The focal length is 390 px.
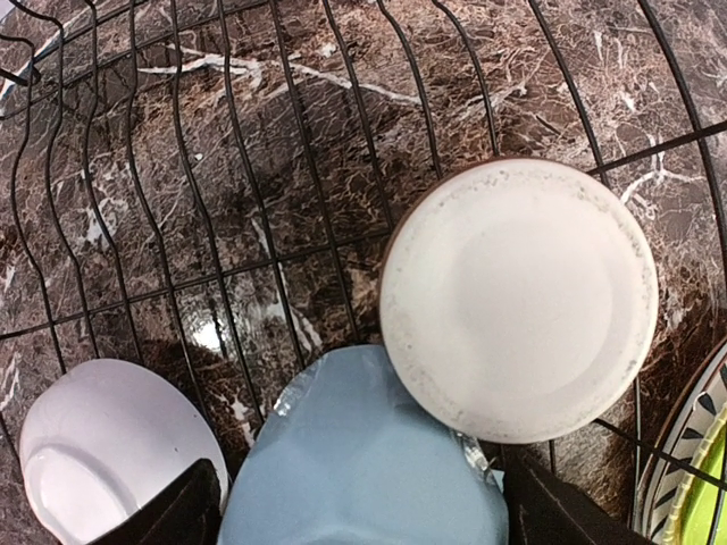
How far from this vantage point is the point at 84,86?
18.7 centimetres

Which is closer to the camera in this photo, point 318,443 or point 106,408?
point 318,443

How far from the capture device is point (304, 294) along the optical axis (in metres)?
0.187

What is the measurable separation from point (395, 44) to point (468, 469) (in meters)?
0.198

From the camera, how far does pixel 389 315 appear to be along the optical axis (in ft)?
0.273

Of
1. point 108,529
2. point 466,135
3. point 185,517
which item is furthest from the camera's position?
point 466,135

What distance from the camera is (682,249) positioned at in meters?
0.184

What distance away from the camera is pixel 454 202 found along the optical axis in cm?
7.8

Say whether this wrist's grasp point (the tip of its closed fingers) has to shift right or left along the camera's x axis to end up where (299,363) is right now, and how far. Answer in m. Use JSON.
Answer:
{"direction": "left", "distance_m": 0.029}

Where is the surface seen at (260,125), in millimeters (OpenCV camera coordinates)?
(-48, -76, 186)

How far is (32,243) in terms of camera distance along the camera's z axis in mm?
189

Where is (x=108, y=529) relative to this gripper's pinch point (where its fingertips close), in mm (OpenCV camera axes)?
(-103, 50, 21)

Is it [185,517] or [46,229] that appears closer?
[185,517]

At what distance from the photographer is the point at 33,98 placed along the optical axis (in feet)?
0.615

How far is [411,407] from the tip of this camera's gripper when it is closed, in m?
0.024

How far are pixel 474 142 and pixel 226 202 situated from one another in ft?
0.423

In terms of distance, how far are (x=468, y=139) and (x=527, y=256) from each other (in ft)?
0.424

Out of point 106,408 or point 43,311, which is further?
point 43,311

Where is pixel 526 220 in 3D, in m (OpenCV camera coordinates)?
(0.036, -0.011, 0.075)

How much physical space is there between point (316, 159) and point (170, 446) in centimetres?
14.7

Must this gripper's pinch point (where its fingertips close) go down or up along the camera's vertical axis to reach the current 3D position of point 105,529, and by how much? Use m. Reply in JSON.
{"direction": "down", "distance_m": 0.051}

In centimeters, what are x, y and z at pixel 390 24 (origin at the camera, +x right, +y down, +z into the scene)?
(2.0, -13.7, 18.4)

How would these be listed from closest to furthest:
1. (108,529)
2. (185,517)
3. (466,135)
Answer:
(185,517)
(108,529)
(466,135)

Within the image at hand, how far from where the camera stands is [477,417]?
0.080 metres

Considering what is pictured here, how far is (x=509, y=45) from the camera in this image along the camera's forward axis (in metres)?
0.183

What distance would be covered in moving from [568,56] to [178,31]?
233mm

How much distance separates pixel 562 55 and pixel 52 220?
0.323m
